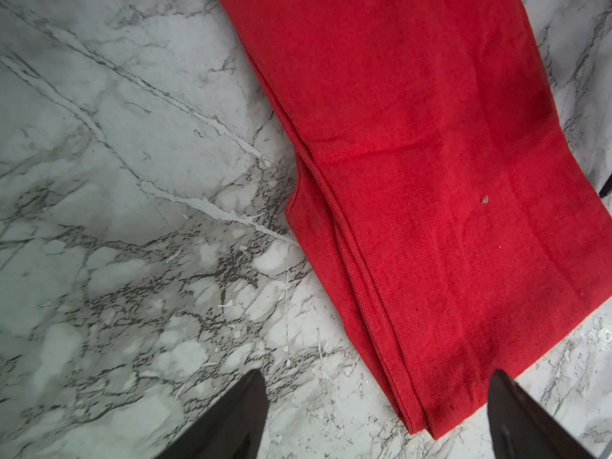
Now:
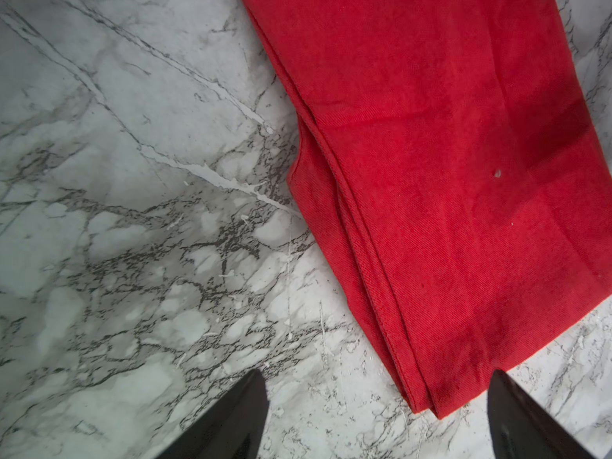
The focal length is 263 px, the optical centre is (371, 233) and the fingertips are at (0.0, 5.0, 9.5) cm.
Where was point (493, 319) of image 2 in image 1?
[484, 338]
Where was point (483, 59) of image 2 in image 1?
[469, 94]
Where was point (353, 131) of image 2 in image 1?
[349, 165]
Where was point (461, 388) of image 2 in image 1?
[455, 408]
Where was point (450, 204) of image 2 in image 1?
[441, 230]
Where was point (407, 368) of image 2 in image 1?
[403, 391]
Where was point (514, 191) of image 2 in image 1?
[500, 216]
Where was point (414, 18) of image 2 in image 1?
[405, 58]
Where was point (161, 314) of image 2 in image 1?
[160, 346]
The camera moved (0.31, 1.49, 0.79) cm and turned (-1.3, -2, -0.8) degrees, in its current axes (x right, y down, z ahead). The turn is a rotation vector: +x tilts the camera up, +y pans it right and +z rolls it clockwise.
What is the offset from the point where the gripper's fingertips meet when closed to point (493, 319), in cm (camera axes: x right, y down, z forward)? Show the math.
Match in image 1: (484, 338)
Lens distortion: small
With the camera's turn undone = (484, 338) rotated by (1.3, 2, 0.8) degrees = (493, 334)
Shift in y = 334 - 319 = 15 px
Pixels from centre = 334 - 233 = 101 px
Depth = (focal length * move down - pixels from centre * move ahead) / shift = (263 * 1.49 - 101 * 0.79) / 15 = (391.87 - 79.79) / 15 = 312.08 / 15 = 20.8 cm
Right of the camera ~ 9.6 cm
Down from the camera ~ 6.4 cm
From the fingertips = (right, down, depth) - fingertips = (9.6, 6.4, 20.8) - (0.0, 5.0, 9.5) = (9.6, 1.4, 11.3) cm
Is that point where the fingertips would close? no
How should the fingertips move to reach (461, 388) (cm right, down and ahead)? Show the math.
Match in image 1: (455, 408)
Lens distortion: small, but non-square pixels can throw off triangulation
Depth ~ 20.1 cm
Right of the camera ~ 6.9 cm
Down from the camera ~ 11.1 cm
From the fingertips = (right, down, depth) - fingertips = (6.9, 11.1, 20.1) - (0.0, 5.0, 9.5) = (6.9, 6.1, 10.6) cm
Is that point where the fingertips would close? no
